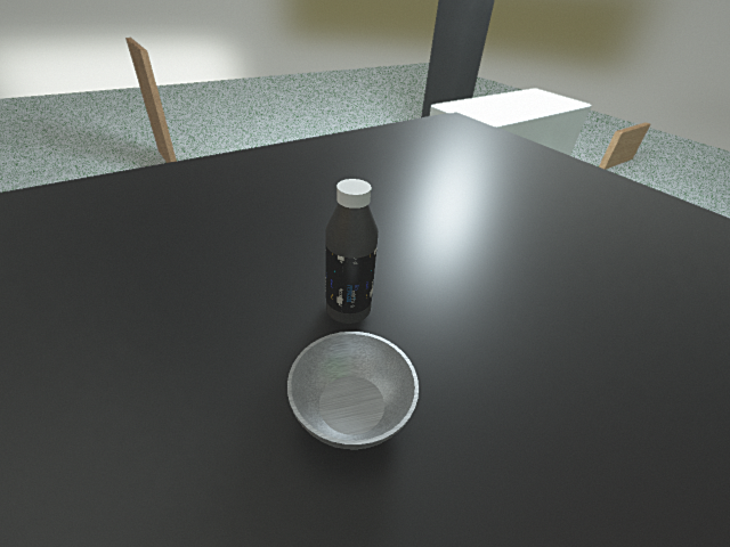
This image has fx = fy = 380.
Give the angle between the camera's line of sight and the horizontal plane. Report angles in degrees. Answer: 39
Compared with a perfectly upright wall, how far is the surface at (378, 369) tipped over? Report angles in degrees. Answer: 44
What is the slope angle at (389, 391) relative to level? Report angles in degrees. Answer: 40
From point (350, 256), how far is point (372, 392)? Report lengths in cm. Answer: 12.4
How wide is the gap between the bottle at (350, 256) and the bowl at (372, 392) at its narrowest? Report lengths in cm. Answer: 4.5
